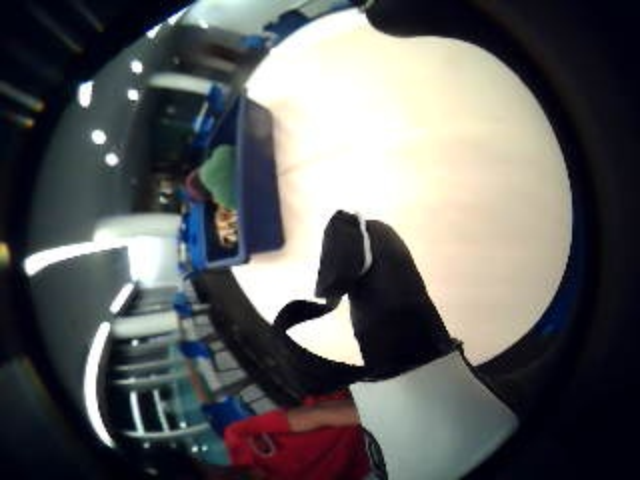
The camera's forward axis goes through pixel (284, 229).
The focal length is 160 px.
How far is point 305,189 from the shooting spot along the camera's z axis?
257 mm

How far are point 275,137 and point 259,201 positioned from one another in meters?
0.17

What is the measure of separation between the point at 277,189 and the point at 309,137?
0.12 metres

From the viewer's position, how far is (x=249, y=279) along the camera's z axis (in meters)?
0.39

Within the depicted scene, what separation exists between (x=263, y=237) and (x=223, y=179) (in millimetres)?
132

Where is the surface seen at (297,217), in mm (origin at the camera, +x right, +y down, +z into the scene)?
(22, -23, 270)

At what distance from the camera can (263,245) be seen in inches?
9.91

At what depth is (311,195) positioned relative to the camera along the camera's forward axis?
24.8 cm

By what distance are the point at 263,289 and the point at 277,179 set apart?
0.25 meters

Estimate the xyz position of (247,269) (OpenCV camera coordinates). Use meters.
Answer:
(-0.098, 0.103, 0.393)

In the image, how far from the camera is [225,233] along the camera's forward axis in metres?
0.34

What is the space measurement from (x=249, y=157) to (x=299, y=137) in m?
0.10

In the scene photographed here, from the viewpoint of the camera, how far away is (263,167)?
0.927ft

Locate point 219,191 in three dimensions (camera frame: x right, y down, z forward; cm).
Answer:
(-12.2, -7.3, 27.1)

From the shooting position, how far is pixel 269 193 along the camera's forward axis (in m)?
0.28

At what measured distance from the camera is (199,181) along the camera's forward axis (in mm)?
371

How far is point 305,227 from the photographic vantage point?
25.8cm

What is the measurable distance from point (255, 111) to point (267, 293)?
0.41 m
